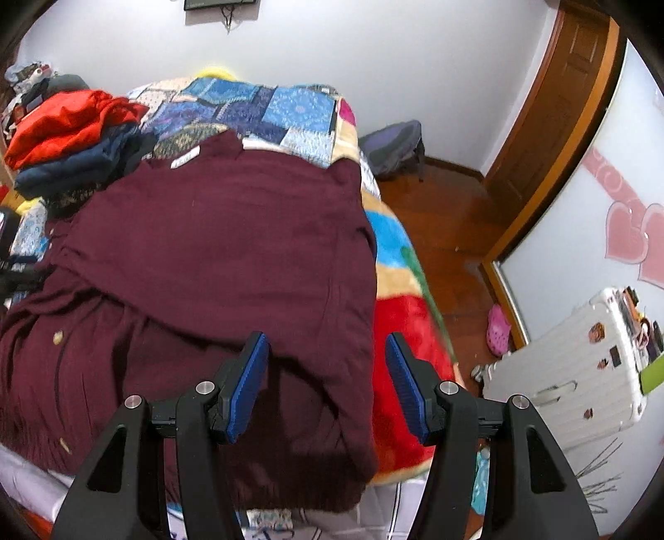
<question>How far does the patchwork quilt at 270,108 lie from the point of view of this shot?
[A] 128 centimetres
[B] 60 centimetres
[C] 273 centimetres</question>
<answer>[B] 60 centimetres</answer>
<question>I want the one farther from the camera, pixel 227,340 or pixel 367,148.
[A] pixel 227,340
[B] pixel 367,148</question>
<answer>[B] pixel 367,148</answer>
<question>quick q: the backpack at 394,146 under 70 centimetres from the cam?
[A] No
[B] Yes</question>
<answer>[A] No</answer>
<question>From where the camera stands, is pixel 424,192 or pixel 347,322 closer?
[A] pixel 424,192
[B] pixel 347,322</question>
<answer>[B] pixel 347,322</answer>
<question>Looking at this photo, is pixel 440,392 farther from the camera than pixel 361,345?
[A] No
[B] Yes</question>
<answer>[A] No</answer>
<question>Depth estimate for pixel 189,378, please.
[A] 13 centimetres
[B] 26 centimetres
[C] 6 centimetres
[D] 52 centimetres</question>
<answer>[A] 13 centimetres</answer>
